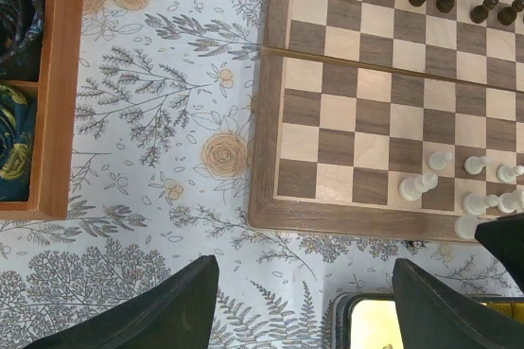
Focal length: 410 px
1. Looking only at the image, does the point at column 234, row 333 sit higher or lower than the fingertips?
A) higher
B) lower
B) lower
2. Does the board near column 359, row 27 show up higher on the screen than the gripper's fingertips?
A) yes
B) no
A) yes
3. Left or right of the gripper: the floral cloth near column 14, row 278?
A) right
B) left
B) left
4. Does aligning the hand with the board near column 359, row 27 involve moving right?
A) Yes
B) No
A) Yes
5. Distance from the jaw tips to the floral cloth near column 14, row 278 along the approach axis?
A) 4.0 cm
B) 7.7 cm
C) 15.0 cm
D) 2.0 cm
B) 7.7 cm
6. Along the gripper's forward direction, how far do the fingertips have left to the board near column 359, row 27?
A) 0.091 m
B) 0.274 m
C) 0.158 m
B) 0.274 m
